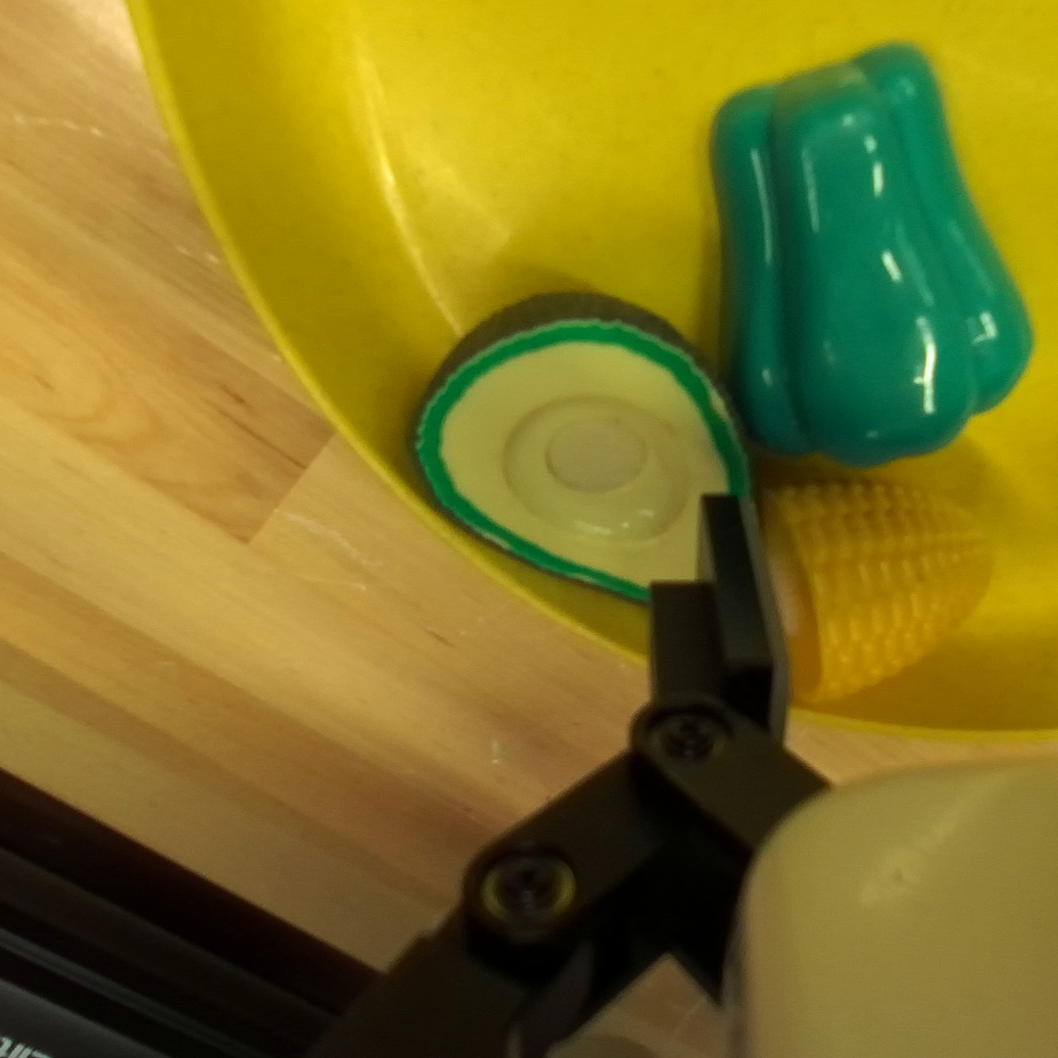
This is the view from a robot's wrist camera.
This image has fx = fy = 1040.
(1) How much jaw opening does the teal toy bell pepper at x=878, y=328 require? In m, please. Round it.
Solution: 0.04 m.
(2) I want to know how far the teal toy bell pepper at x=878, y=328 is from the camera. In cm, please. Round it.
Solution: 15 cm.
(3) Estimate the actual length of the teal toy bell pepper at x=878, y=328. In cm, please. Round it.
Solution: 6 cm.
